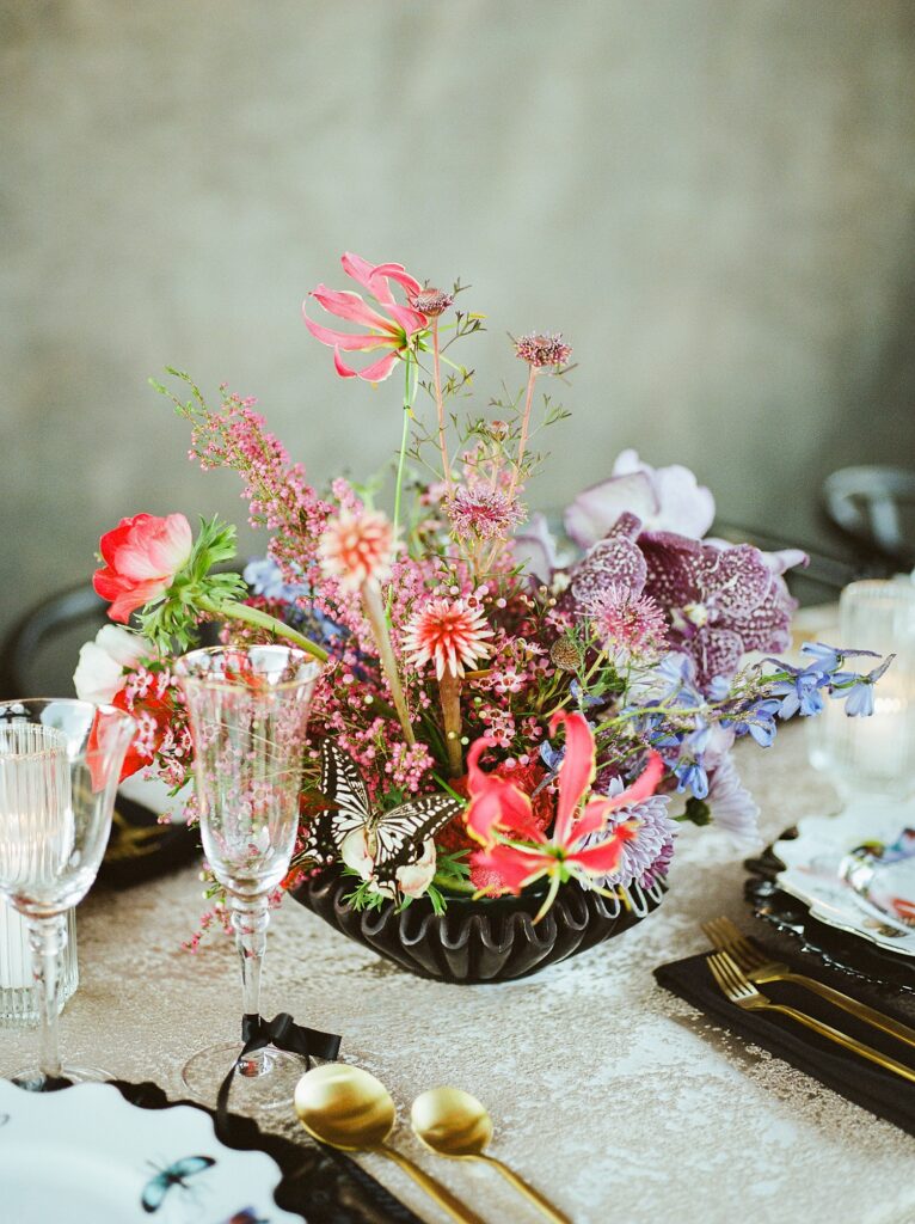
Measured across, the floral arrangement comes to 38 cm.
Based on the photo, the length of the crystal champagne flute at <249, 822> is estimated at 22 cm.
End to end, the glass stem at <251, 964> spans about 8 cm.
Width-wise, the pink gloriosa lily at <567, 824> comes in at 9 cm.
